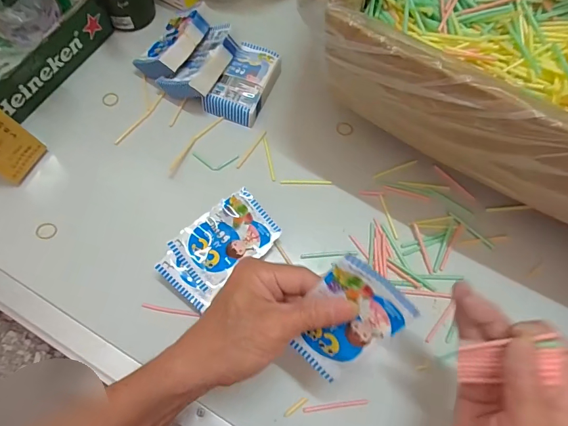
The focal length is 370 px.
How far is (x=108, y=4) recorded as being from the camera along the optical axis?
0.473 m

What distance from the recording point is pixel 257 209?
16.04 inches

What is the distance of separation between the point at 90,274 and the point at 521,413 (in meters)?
0.468

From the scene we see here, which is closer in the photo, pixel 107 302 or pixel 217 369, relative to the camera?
pixel 217 369

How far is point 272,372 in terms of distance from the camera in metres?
0.370

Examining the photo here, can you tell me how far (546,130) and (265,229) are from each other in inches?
10.30

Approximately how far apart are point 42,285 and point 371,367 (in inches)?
15.77

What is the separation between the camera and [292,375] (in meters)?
0.369

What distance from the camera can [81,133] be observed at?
45.9cm

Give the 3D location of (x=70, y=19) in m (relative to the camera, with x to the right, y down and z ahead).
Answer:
(-0.256, -0.233, 0.445)

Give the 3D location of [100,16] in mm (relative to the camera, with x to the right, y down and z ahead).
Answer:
(-241, -258, 488)

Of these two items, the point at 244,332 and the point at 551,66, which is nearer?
the point at 244,332

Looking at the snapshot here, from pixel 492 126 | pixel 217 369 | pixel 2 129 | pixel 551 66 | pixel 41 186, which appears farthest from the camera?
pixel 41 186

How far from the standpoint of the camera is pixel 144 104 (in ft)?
1.567

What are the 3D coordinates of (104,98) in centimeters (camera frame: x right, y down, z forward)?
(-23.2, -14.8, 47.8)

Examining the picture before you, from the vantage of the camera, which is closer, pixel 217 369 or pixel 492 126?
pixel 217 369

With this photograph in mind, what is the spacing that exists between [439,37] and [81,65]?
45.0 cm

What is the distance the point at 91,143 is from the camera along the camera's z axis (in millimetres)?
458

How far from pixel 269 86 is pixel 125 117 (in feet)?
0.617

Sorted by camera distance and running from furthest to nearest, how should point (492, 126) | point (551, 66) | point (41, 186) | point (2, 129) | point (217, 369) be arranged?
point (41, 186)
point (2, 129)
point (551, 66)
point (492, 126)
point (217, 369)

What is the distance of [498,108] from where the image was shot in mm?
280

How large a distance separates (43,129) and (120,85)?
109 millimetres

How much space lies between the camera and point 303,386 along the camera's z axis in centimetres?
36.5
